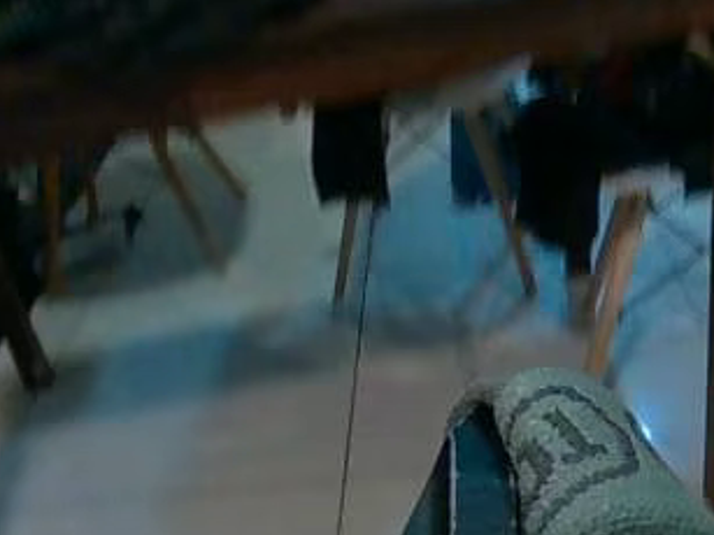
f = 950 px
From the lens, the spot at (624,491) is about 0.073 metres away.
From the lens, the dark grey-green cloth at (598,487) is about 0.074 metres away.
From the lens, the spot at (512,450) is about 0.085 metres away.
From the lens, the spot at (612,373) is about 1.396 metres away.
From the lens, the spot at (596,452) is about 0.080 metres away.
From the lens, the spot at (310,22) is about 0.795 metres away.
